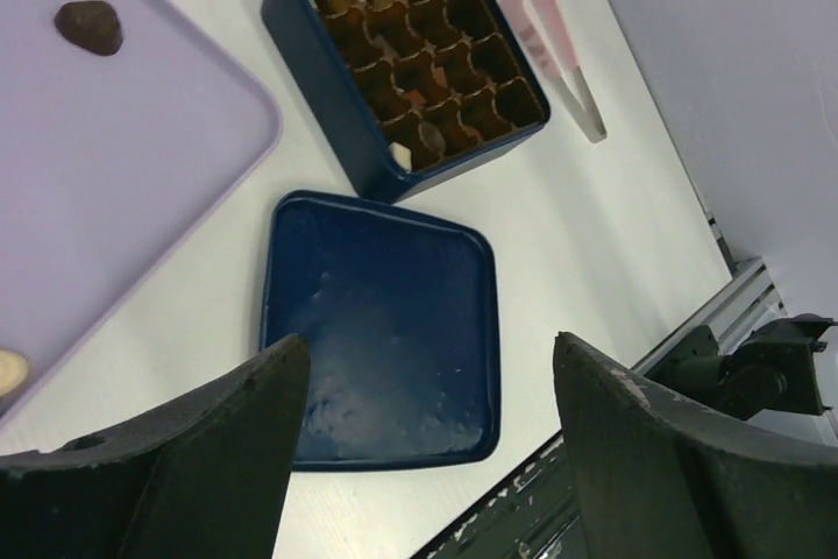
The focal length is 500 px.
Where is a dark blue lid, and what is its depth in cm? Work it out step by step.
Position in the image: (382, 280)
Endpoints: (380, 204), (380, 468)
Size in pixels = 468 - 204 = 264 px
Actual size ≈ 19.2 cm
Distance from the camera = focal length · actual size / size in pixels = 500 · 19.2 / 264 = 36.4 cm
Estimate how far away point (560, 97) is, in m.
0.545
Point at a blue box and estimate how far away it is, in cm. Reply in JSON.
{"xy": [444, 43], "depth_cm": 42.6}
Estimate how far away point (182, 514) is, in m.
0.073
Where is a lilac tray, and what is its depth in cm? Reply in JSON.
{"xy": [93, 148], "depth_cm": 29.2}
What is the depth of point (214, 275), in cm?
31.4
